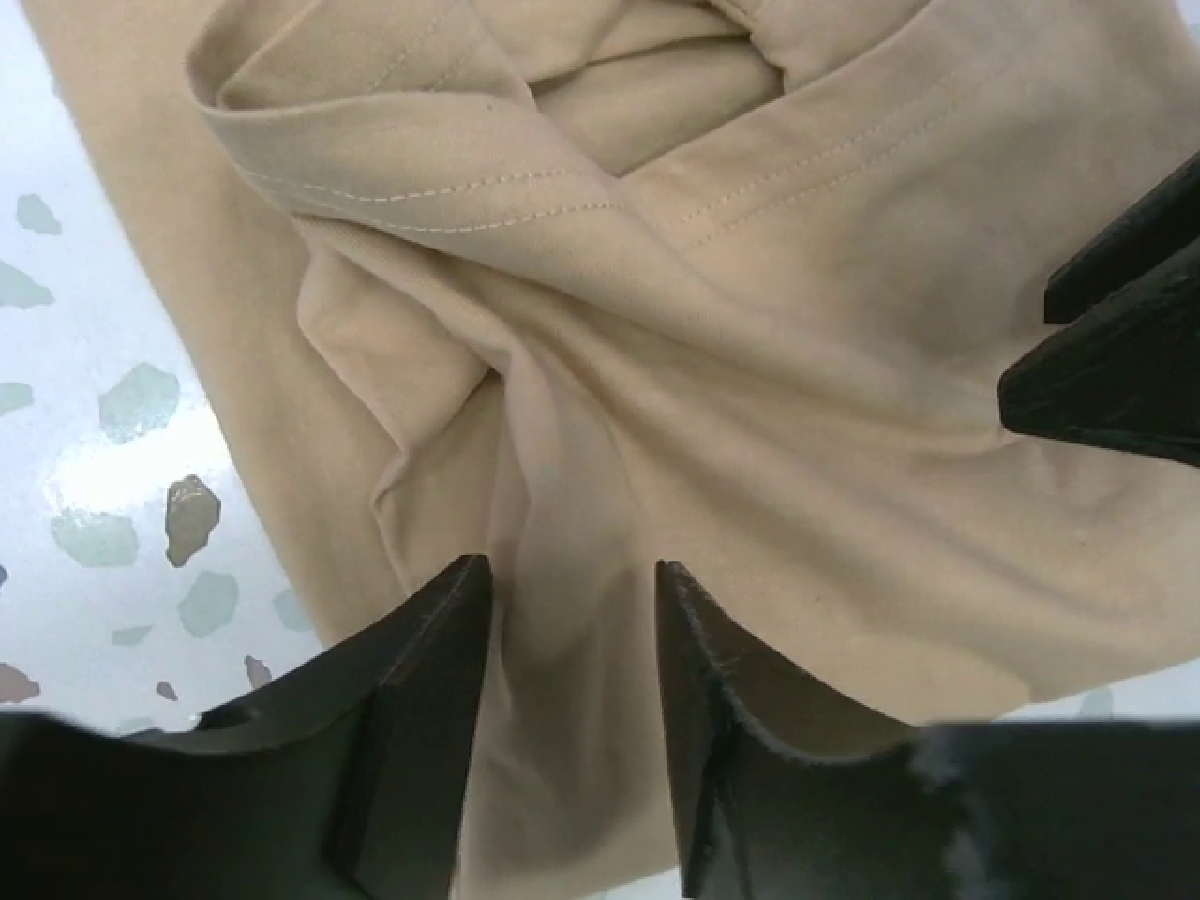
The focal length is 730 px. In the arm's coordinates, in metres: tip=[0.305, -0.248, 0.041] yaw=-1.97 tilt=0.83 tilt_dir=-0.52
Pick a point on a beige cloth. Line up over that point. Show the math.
Beige cloth: pixel (572, 289)
Where the gripper would land: (571, 576)
Gap right in the image ~ -0.001 m
Gap up in the image ~ 0.055 m
Image right, in the arm's axes = (cos(yaw), sin(yaw)) = (cos(-1.97), sin(-1.97)) = (-0.389, -0.921)
Image up, in the arm's axes = (-sin(yaw), cos(yaw)) = (0.921, -0.389)
Move = gap right * image right + gap up * image up = -0.001 * (-0.389, -0.921) + 0.055 * (0.921, -0.389) = (0.051, -0.020) m
Goal = tip + move = (0.305, -0.248) + (0.051, -0.020) = (0.356, -0.268) m
Distance to move = sqrt(0.051**2 + (-0.020)**2) = 0.055 m
Lined up to begin with (within 0.02 m)? 0.055 >= 0.02, so no
